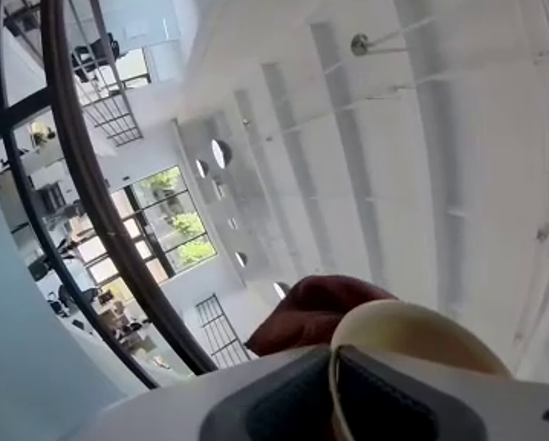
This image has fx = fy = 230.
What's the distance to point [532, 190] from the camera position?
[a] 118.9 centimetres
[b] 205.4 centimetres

a

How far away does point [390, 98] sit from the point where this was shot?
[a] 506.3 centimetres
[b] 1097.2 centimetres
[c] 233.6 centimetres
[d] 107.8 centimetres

c

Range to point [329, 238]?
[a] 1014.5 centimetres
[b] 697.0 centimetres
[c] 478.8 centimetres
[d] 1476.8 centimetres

c

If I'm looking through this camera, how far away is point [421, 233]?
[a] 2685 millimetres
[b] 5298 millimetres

a

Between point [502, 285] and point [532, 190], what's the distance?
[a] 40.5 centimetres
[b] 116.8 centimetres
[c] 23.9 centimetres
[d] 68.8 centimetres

b

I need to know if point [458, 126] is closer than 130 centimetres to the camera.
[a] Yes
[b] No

b

